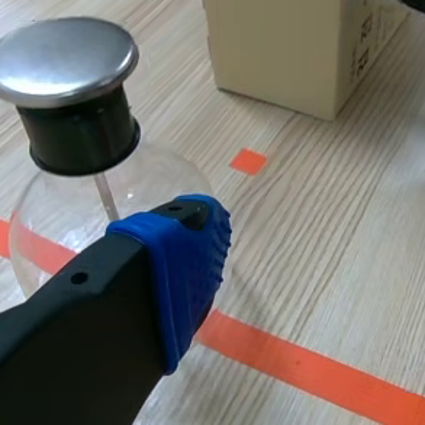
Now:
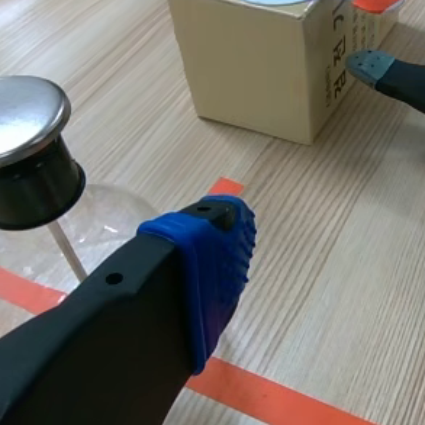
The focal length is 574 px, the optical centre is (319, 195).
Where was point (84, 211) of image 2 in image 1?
[135, 165]
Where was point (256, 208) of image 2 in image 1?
[280, 180]
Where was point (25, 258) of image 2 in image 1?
[76, 208]
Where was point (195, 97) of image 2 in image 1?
[216, 68]
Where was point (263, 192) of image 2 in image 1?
[287, 164]
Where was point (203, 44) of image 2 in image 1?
[232, 12]
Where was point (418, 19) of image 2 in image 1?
out of view
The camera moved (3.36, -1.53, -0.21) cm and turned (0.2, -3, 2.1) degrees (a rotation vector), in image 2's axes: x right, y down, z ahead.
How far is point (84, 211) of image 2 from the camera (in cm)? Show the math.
Same point in image 1: (135, 165)
Lens distortion: small
With the camera's turn undone = (135, 165) rotated by (-0.2, 3, -2.1) degrees = (167, 174)
Parallax in x = 167 - 84 = 83 px
Pixels from centre = 167 - 319 = -152 px
Depth = (focal length · move right - pixels from centre · move ahead) / parallax = (574 · 3.36 - (-152) · (-0.21)) / 83 = (1928.64 - 31.92) / 83 = 1896.72 / 83 = 22.9 cm
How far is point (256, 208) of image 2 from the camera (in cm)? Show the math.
Same point in image 1: (280, 180)
Lens distortion: small
With the camera's turn undone = (280, 180) rotated by (-0.2, 3, -2.1) degrees = (310, 183)
Parallax in x = 310 - 256 = 54 px
Pixels from centre = 310 - 319 = -9 px
Depth = (focal length · move right - pixels from centre · move ahead) / parallax = (574 · 3.36 - (-9) · (-0.21)) / 54 = (1928.64 - 1.89) / 54 = 1926.75 / 54 = 35.7 cm
